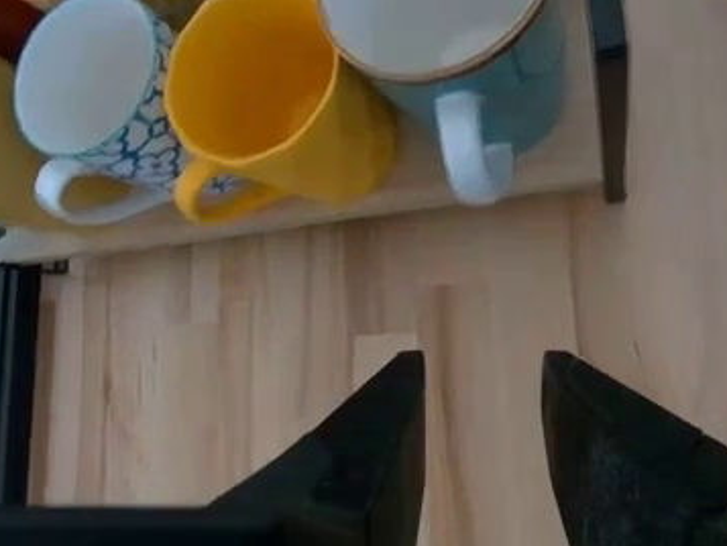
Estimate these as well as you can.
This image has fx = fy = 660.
Checking: how far is the spot at x=7, y=15 from my camera right now? Report lengths in centimetres. Close to 37.9 centimeters.
What depth does the camera see the spot at x=194, y=261 at? Report lengths in centimetres. Approximately 46.6 centimeters.
the depth at the spot at x=707, y=192? Report lengths in centimetres. That's 34.1 centimeters.
What's the 3D distance the spot at x=707, y=192 to the spot at x=328, y=400? Report lengths in centimetres. Roughly 25.0 centimeters in a straight line.
Which sits in front relative to the camera, the spot at x=286, y=159 or the spot at x=328, y=400? The spot at x=286, y=159, I think.
How far is the spot at x=695, y=294 from me, looking through this camera? Report lengths in centimetres. 33.5 centimeters or so.
What depth would a depth sensor at the camera report for the spot at x=239, y=212? Report lengths in centimetres. The spot at x=239, y=212 sits about 35.0 centimeters away.
How far are the spot at x=286, y=159 and the spot at x=695, y=294 from each other? Report lengths in centimetres. Just about 22.3 centimeters.
